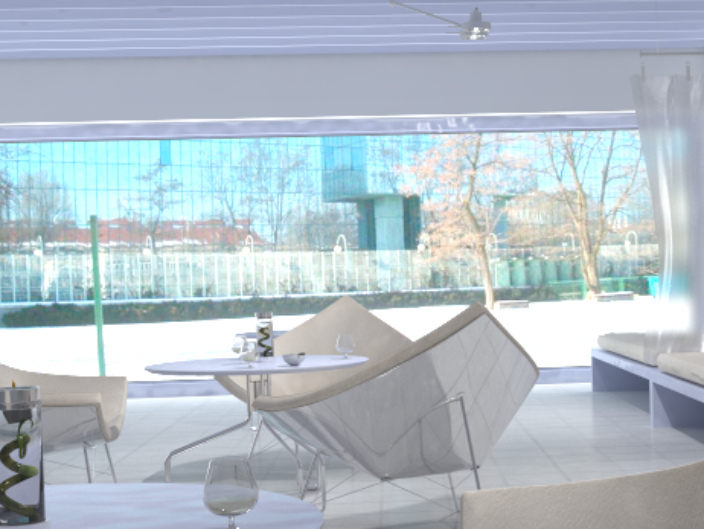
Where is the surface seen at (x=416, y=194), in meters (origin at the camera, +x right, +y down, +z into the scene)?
(0.56, -0.60, 11.64)

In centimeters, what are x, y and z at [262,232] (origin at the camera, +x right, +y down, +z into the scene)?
(-75, -27, 1168)

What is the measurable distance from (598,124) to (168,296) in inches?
158

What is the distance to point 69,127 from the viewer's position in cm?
1009

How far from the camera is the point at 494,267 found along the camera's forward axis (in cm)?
1162

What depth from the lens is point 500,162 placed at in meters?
11.6

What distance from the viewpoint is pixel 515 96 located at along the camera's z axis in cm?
985

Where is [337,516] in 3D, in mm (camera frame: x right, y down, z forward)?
(-50, 888, 4777)

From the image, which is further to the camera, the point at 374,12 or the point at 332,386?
the point at 374,12

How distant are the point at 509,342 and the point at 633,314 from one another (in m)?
7.73

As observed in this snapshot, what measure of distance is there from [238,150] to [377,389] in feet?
25.8

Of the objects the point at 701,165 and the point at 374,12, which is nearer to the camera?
the point at 701,165

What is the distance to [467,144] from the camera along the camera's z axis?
11.6 metres

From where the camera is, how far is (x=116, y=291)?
38.4 ft

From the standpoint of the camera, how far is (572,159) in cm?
1161

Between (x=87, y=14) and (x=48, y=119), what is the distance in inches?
63.9

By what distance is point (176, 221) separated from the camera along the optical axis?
11.7 m

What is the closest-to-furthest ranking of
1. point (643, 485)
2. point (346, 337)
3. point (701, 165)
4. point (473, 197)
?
point (643, 485), point (346, 337), point (701, 165), point (473, 197)

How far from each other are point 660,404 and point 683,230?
925mm

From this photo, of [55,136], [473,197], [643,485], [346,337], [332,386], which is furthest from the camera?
[473,197]

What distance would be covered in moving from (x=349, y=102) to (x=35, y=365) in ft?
12.5

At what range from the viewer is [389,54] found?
988 centimetres

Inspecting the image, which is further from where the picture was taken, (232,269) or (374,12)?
(232,269)
